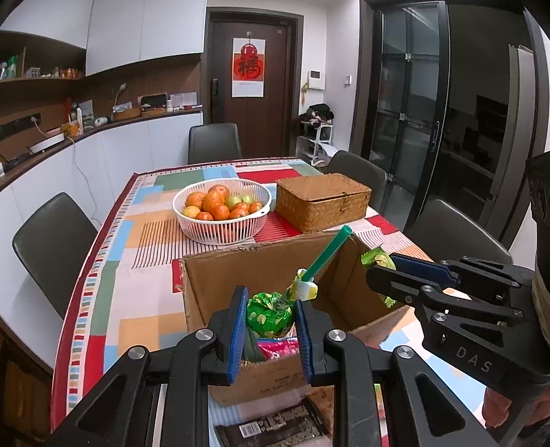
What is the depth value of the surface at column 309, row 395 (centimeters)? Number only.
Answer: 23.0
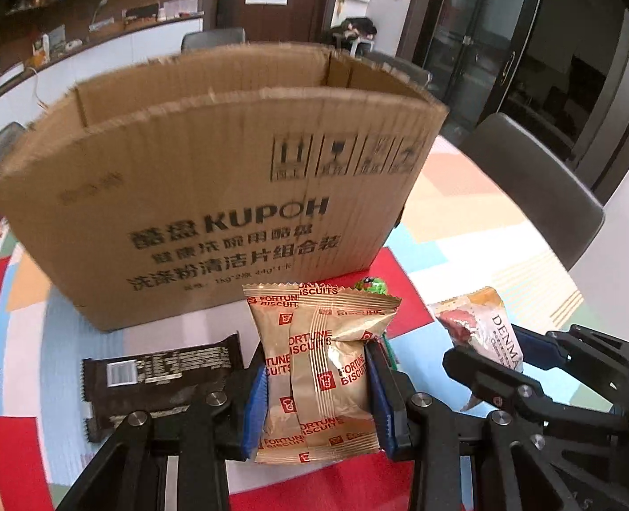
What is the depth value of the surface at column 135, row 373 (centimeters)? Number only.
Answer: 13.1
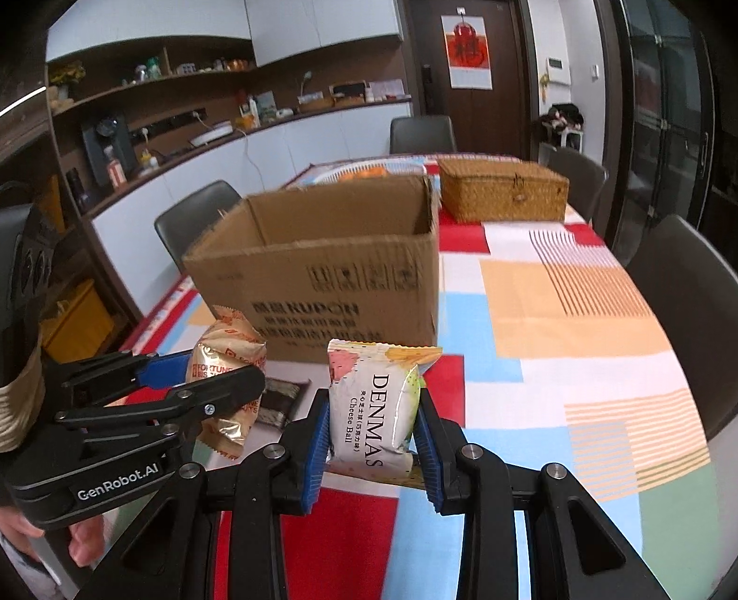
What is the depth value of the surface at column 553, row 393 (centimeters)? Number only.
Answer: 22.7
